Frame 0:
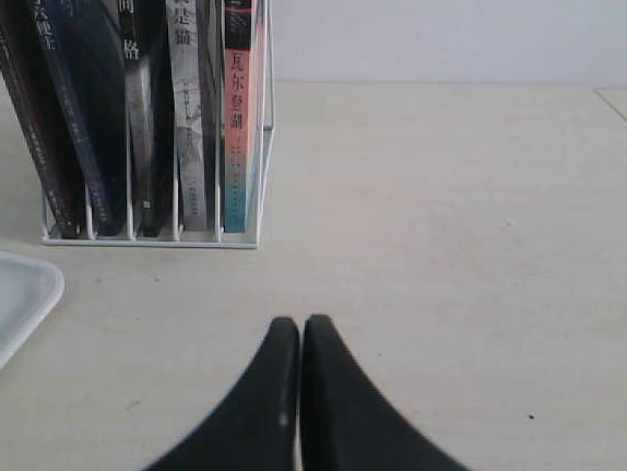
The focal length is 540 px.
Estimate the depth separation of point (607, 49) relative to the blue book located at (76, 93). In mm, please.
291

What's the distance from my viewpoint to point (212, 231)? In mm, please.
420

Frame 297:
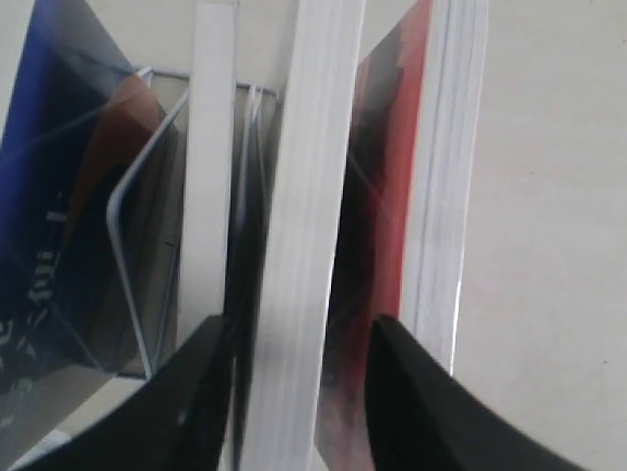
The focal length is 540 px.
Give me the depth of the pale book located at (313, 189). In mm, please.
135

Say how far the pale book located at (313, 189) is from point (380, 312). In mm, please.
39

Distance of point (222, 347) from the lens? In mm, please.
102

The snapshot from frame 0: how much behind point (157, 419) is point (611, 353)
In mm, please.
46

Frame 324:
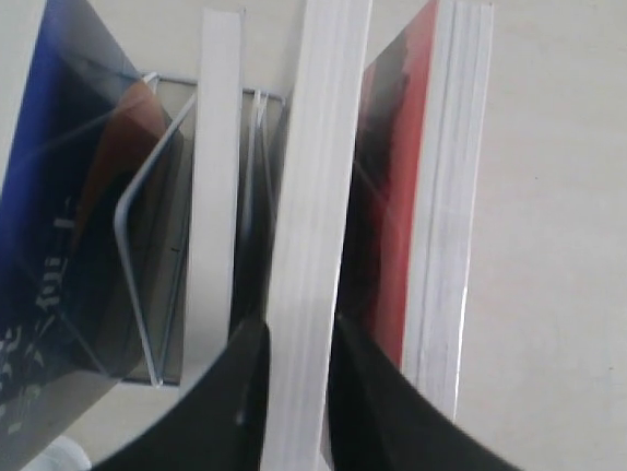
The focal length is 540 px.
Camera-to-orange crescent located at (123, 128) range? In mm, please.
210

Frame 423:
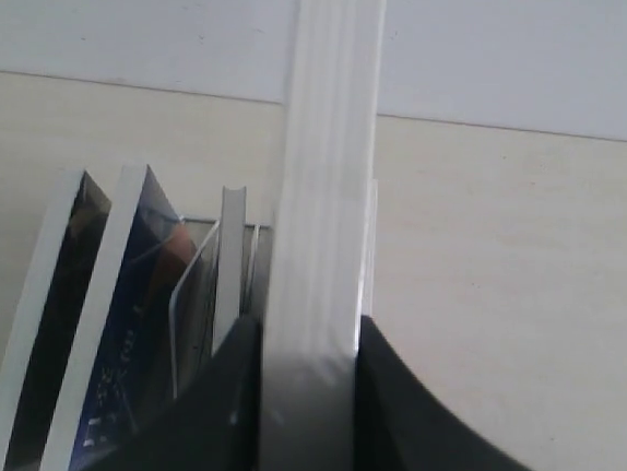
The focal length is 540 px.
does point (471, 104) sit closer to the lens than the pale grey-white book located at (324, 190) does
No

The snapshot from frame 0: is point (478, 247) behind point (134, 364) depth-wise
Yes

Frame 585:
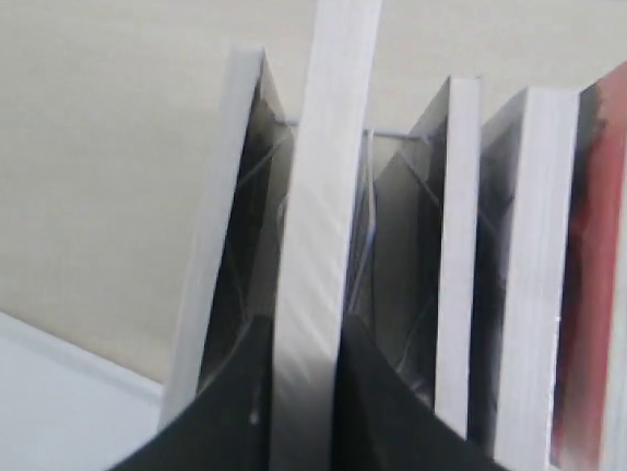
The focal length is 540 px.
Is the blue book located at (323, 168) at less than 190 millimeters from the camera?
Yes

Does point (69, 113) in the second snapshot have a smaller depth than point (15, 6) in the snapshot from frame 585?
Yes

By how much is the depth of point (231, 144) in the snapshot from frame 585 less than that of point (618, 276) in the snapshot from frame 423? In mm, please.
313

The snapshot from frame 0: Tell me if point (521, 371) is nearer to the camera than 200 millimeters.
No

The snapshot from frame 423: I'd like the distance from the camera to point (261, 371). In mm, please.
91

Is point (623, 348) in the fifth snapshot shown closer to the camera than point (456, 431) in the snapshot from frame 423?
No

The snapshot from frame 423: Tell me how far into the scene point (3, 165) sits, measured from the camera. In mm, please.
473

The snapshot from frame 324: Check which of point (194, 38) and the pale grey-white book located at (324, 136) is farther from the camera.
point (194, 38)

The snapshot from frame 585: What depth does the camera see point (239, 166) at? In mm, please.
191

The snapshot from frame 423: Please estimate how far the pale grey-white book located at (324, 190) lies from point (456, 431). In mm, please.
44

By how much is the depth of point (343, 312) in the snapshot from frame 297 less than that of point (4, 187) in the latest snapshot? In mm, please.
237

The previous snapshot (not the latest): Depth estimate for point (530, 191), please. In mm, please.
519

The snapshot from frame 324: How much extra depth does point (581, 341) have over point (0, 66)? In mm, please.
244

